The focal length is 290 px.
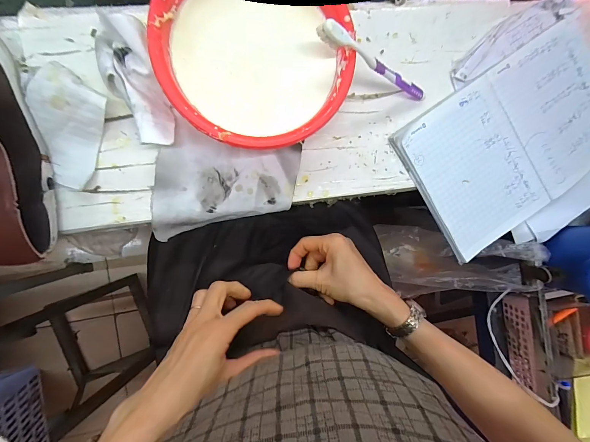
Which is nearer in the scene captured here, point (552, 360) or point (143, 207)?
point (143, 207)

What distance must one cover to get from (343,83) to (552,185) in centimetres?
34.8

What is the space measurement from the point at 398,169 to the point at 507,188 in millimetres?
161

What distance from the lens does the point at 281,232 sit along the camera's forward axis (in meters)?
0.446

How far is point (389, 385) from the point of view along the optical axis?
0.190m

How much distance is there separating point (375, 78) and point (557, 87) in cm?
27.8

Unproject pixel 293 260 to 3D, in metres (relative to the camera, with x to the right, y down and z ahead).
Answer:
(-0.002, 0.053, 0.393)

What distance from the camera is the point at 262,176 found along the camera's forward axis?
34.6 centimetres

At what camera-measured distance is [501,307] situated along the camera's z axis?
0.533 m

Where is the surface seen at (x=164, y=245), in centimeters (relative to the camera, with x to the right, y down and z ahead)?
(-18.7, 3.5, 41.2)

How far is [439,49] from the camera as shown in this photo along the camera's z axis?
381 millimetres

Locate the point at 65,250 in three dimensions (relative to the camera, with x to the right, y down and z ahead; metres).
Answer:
(-0.804, 0.103, 1.013)

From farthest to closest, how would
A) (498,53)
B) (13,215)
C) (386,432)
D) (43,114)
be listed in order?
(498,53) > (43,114) > (13,215) > (386,432)

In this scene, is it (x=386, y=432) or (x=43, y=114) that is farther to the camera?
(x=43, y=114)

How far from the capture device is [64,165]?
31.5cm

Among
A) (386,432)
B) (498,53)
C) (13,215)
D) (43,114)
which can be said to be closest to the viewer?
(386,432)

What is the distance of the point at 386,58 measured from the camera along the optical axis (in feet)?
1.226

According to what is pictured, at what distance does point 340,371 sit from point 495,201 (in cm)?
34.1

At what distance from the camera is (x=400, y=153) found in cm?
37.5

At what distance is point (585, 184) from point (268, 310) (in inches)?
18.91

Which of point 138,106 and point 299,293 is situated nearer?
point 138,106

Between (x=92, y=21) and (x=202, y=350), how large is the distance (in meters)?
0.365

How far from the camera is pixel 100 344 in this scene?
3.340 feet
